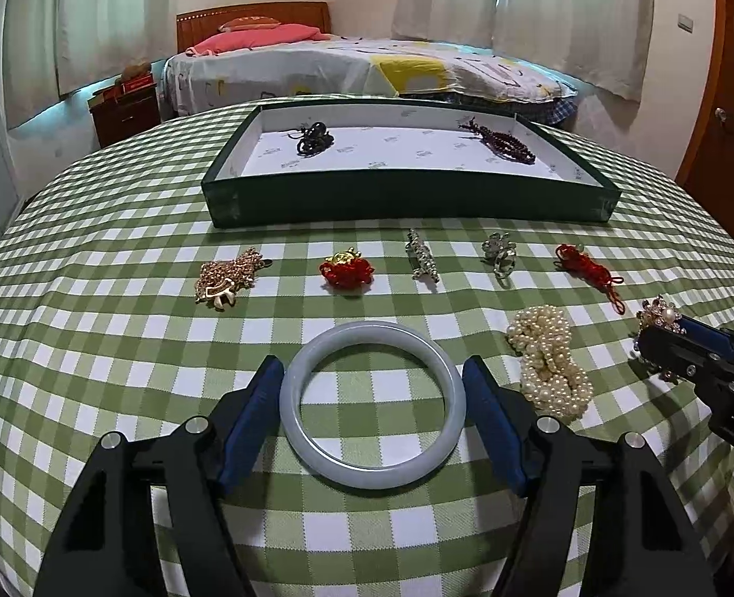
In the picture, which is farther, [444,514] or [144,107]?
[144,107]

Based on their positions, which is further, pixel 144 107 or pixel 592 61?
pixel 144 107

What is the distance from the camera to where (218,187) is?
170mm

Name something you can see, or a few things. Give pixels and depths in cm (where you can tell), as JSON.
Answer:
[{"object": "green-checked worktop", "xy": [115, 351], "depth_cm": 12.5}, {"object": "pale jade bangle", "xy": [373, 404]}]

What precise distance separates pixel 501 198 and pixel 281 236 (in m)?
0.151

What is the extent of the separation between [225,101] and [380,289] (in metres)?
1.217

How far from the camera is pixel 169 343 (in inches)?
5.23

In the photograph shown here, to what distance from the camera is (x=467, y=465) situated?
10.2 centimetres

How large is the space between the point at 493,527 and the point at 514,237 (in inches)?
7.01

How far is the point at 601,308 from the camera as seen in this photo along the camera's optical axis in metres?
0.157

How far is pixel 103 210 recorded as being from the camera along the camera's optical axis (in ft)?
0.716

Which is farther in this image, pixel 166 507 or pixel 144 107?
pixel 144 107

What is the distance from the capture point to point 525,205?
20.8 centimetres

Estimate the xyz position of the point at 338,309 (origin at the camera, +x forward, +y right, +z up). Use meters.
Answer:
(0.153, -0.014, -0.005)

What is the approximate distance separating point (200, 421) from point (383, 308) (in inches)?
3.98

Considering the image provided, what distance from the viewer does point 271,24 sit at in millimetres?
1512

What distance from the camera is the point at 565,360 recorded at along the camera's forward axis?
0.121 meters

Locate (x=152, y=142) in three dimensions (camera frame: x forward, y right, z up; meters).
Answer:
(0.344, -0.312, 0.218)
